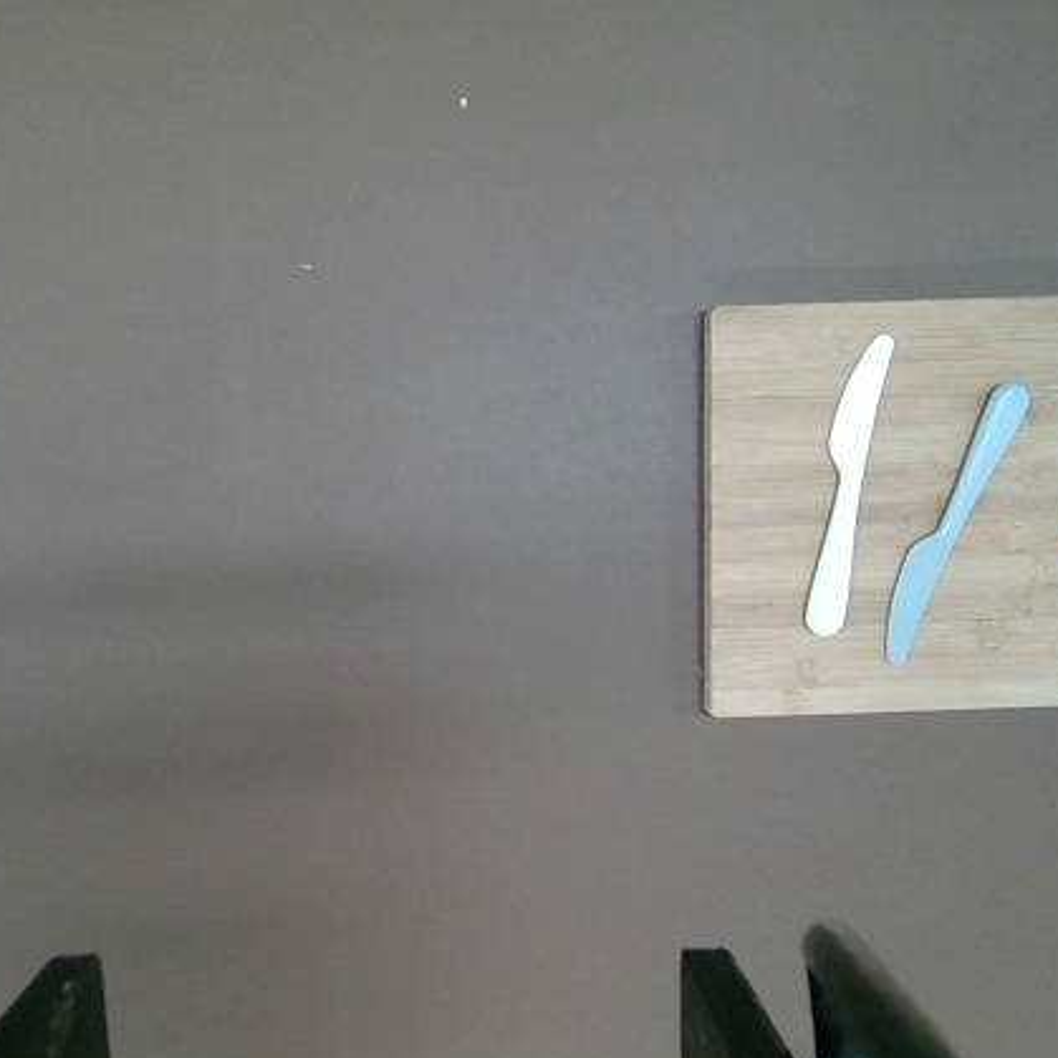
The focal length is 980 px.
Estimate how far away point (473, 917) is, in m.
0.610
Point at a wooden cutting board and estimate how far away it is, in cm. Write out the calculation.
Position in the image: (1031, 624)
Edge pixels: (975, 301), (987, 705)
Span in pixels = √((987 - 975)² + (705 - 301)²) = 404 px
Real span ≈ 23.7 cm
Depth = focal length × real span / span in pixels = 980 × 23.7 / 404 = 57.5 cm
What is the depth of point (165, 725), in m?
0.592
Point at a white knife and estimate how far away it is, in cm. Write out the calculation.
Position in the image: (857, 410)
Edge pixels: (818, 635), (870, 341)
Span in pixels = √((870 - 818)² + (635 - 341)²) = 299 px
Real span ≈ 17.0 cm
Depth = focal length × real span / span in pixels = 980 × 17.0 / 299 = 55.7 cm
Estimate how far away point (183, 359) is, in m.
0.564
